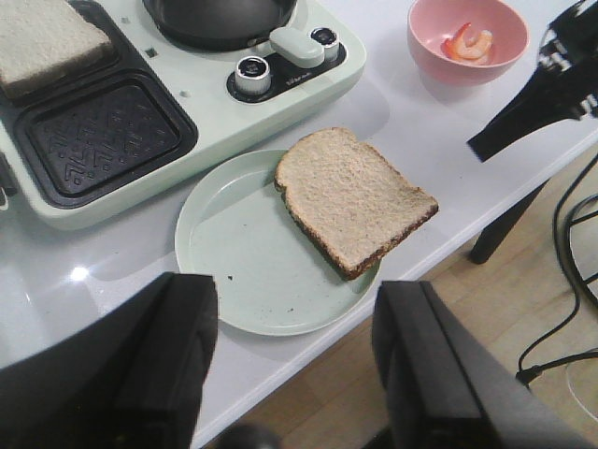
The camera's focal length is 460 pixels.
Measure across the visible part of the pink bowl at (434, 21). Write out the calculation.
Physical span ≈ 13.1 cm
Opposite edges: (407, 43), (528, 43)
Span in the image = 528 - 407 = 121 px
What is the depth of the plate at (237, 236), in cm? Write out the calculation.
Physical span ≈ 17.5 cm
Opposite edges: (204, 178), (327, 324)
Span in the image = √((327 - 204)² + (324 - 178)²) = 191 px
Depth = focal length × physical span / span in the image = 460 × 17.5 / 191 = 42.1 cm
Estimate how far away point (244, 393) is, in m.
0.358
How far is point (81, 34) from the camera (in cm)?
45.4
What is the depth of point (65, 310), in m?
0.383
